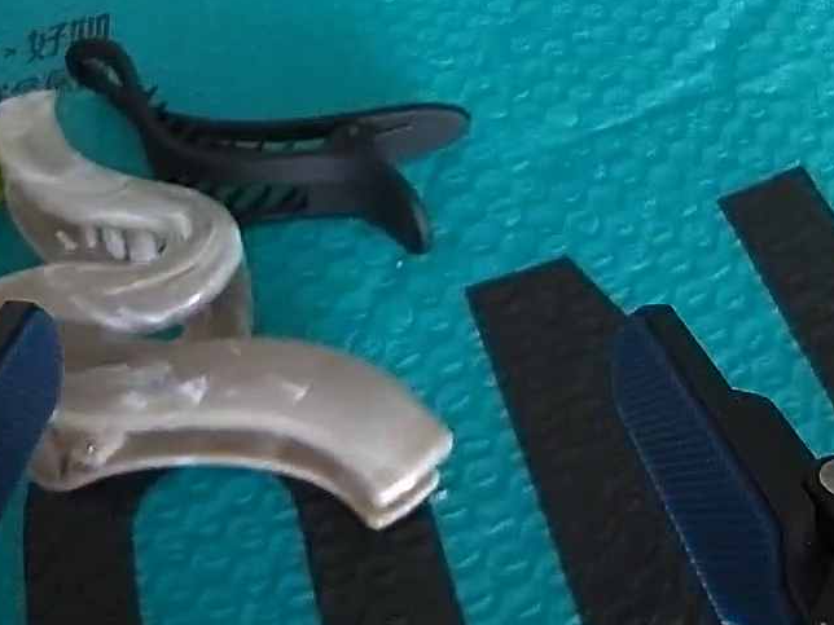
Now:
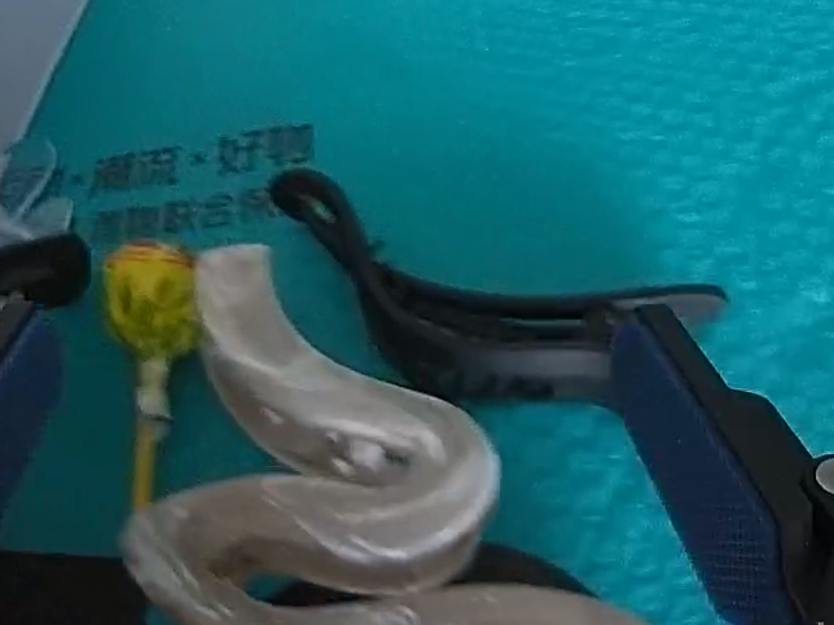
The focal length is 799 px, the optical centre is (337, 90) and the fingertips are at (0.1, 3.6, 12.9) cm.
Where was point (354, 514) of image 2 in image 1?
[119, 288]
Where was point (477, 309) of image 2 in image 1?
[239, 136]
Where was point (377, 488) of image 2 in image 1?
[139, 266]
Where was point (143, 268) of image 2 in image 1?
out of view
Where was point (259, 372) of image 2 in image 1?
[41, 183]
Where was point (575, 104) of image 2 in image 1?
out of view
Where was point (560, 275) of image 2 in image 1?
[322, 114]
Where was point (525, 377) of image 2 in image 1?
[274, 184]
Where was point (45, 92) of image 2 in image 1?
out of view
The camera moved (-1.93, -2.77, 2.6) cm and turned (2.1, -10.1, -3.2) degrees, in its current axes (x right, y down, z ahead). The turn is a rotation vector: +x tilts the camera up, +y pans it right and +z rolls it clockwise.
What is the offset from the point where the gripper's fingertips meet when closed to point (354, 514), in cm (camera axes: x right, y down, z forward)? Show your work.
Match in image 1: (119, 288)
Lens distortion: too large to triangulate
Depth ≈ 11.1 cm
Right of the camera ≈ 0.3 cm
Down from the camera ≈ 6.5 cm
From the fingertips = (right, down, depth) - fingertips = (0.3, 6.5, 11.1) - (0.1, 3.6, 12.9) = (0.2, 2.9, -1.8) cm
Between the fingers? no
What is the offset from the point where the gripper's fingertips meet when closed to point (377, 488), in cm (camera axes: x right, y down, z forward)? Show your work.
Match in image 1: (139, 266)
Lens distortion: too large to triangulate
Depth ≈ 11.5 cm
Right of the camera ≈ 0.6 cm
Down from the camera ≈ 6.3 cm
From the fingertips = (right, down, depth) - fingertips = (0.6, 6.3, 11.5) - (0.1, 3.6, 12.9) = (0.5, 2.7, -1.4) cm
Between the fingers? no
